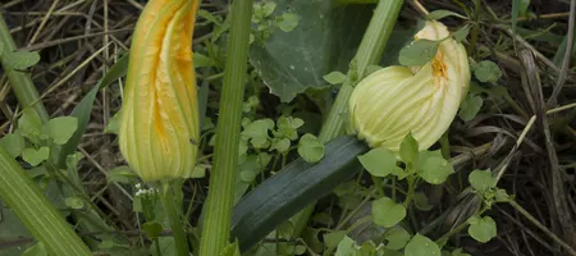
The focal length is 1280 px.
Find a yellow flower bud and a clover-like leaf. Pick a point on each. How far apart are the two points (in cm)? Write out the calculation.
Yellow flower bud: pixel (412, 96), depth: about 98.7 cm
Clover-like leaf: pixel (434, 167), depth: about 94.5 cm
Gap across the image: about 5.4 cm
Depth gap = 98.7 - 94.5 = 4.2 cm
Distance = sqrt(gap across the image^2 + depth gap^2) = sqrt(5.4^2 + 4.2^2) = 6.8 cm
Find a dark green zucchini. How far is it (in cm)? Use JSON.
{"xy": [293, 191], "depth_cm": 98.8}
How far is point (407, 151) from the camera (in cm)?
93.9
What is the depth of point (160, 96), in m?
0.879
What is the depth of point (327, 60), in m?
1.177
